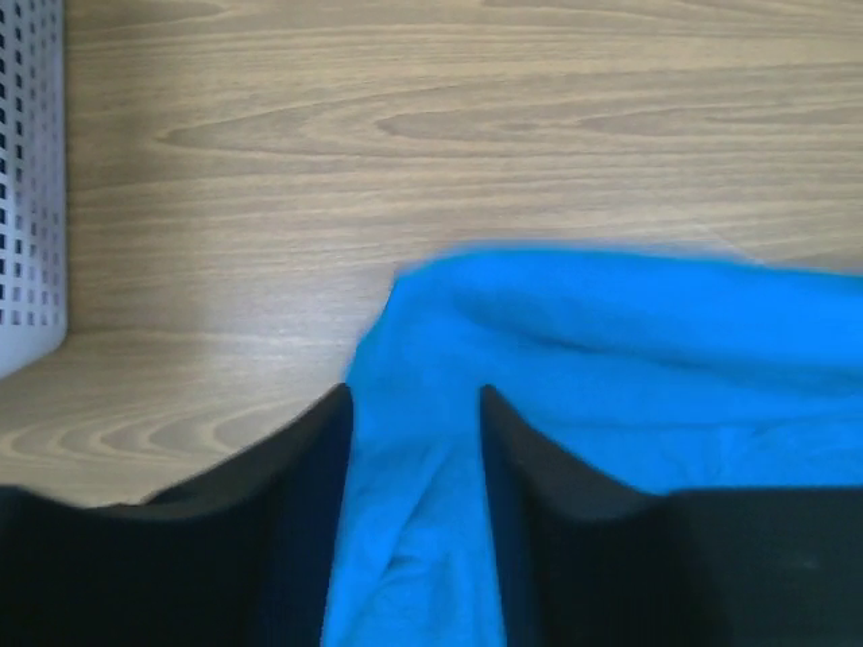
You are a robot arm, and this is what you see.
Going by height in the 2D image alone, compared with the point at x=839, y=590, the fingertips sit higher.
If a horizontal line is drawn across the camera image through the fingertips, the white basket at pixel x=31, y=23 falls above it.
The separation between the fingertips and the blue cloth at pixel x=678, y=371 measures 20.3 cm.
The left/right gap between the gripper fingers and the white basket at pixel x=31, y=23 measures 18.5 cm to the left.
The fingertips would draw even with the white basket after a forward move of 19.0 cm.
